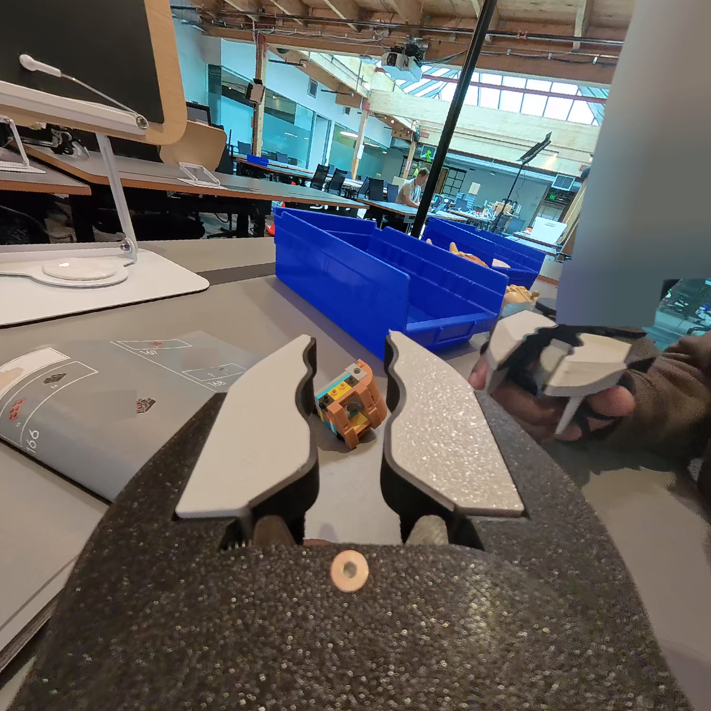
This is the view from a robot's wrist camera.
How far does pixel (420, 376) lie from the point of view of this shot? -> approx. 10.0 cm
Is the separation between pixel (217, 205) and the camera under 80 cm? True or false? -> false
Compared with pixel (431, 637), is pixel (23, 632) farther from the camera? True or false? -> true
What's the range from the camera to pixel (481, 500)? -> approx. 6.4 cm
